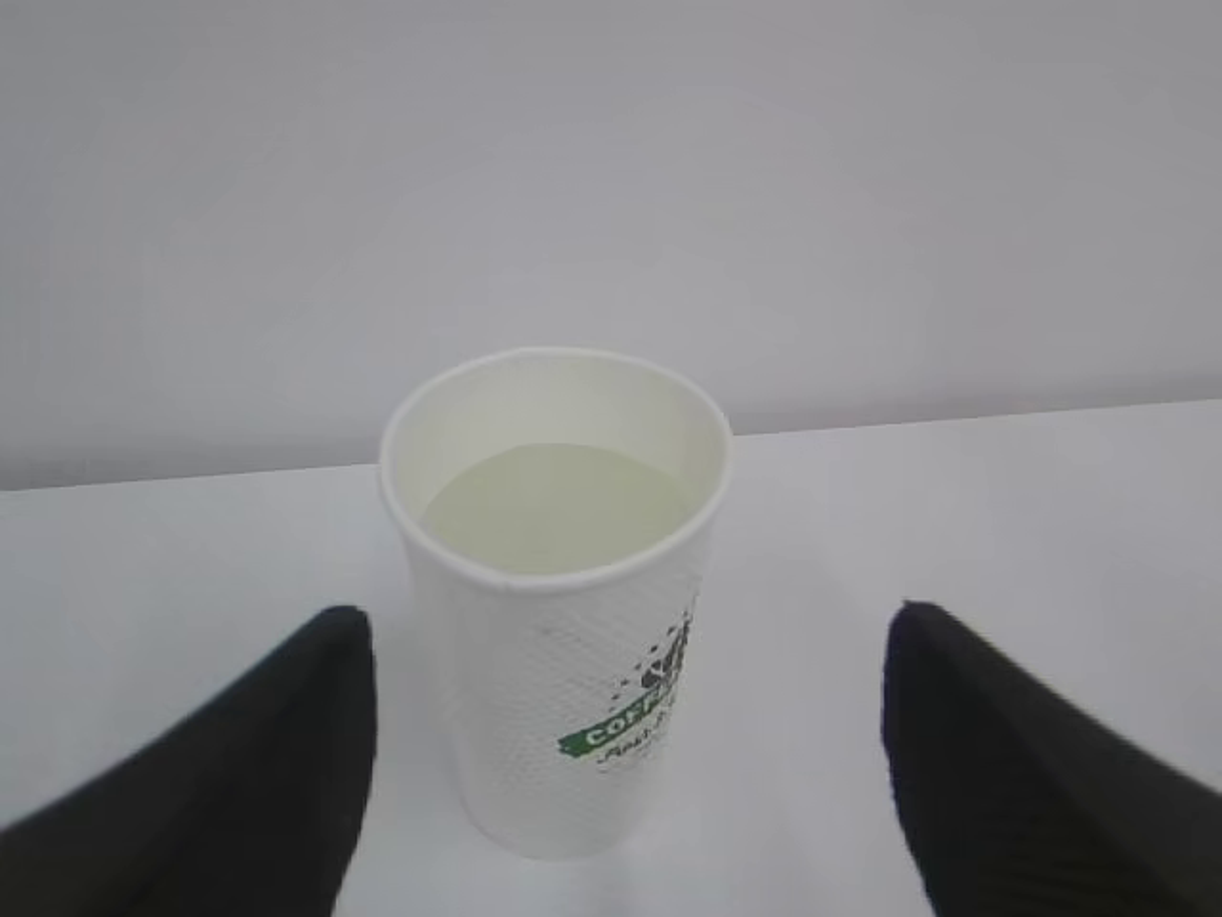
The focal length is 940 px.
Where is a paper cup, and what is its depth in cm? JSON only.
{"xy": [558, 667], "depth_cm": 19.5}
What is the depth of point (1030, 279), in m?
0.422
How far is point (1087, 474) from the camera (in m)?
0.405
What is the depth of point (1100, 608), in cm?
33.5
